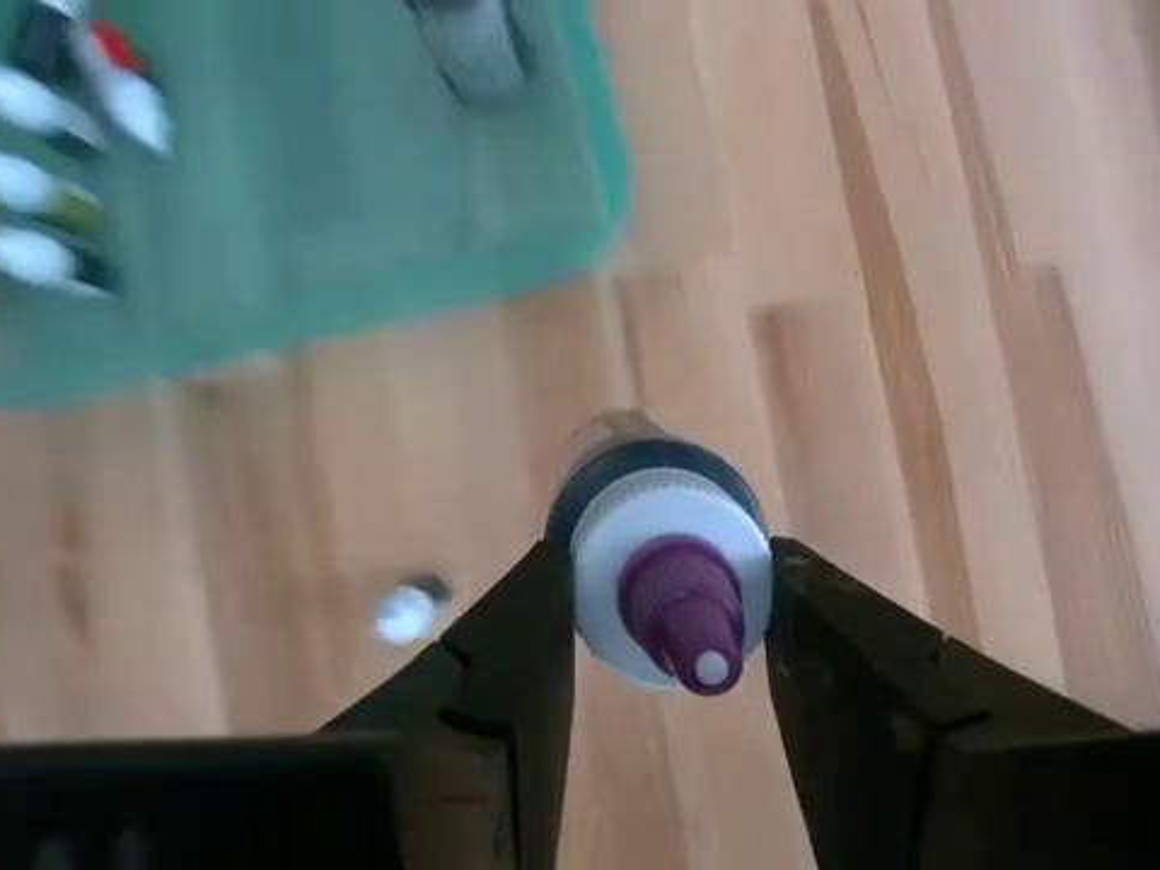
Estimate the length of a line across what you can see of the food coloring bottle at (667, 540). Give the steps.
Actual size ≈ 3.1 cm
Edges: (601, 661), (714, 455)
Size in pixels = sqrt((714 - 601)^2 + (661 - 455)^2) = 235 px
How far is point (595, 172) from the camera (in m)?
0.29
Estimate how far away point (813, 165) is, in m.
0.29
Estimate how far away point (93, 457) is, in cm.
30.0
